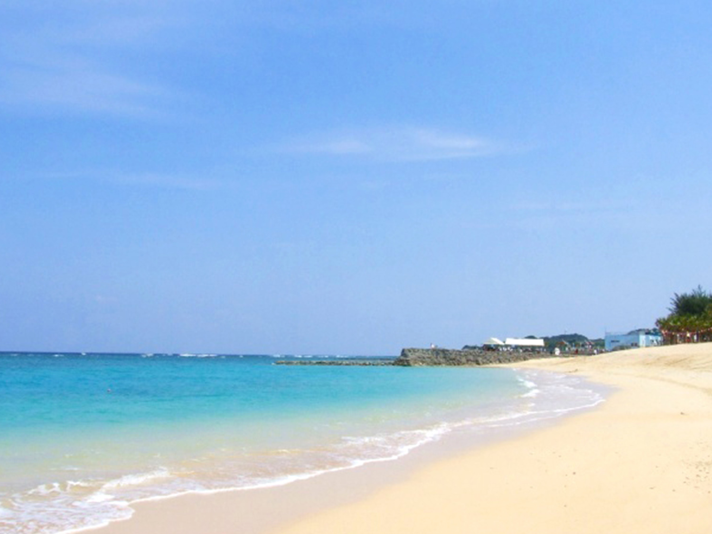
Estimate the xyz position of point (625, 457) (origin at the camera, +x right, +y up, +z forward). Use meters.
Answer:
(3.86, -2.73, 9.89)

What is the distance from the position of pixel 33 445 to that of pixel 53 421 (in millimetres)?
5310

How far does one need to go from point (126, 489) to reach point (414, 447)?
5.23 metres

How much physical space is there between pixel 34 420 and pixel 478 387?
2008 centimetres

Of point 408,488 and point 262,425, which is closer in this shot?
point 408,488

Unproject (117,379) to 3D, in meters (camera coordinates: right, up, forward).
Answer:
(-16.49, -7.78, 49.49)

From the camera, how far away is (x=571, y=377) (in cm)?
4103

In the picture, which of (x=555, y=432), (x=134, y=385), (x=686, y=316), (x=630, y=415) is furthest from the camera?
(x=686, y=316)

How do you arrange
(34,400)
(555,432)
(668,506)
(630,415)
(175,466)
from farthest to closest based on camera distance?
(34,400) > (630,415) > (555,432) > (175,466) > (668,506)

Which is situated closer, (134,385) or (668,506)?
(668,506)

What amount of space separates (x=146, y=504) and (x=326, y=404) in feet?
54.4

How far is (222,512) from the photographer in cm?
774

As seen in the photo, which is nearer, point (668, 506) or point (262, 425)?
point (668, 506)

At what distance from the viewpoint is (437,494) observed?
8.31 metres

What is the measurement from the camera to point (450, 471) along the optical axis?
9.90 metres

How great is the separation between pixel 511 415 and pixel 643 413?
10.5 ft

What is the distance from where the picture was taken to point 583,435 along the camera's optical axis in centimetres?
1287

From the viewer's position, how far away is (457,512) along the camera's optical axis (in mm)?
7301

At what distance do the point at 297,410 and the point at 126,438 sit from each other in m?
7.67

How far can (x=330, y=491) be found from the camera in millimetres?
8818

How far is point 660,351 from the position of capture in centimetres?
5017

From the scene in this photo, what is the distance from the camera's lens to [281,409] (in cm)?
2221

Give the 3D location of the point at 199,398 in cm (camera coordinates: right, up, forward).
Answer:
(-629, -531, 2862)
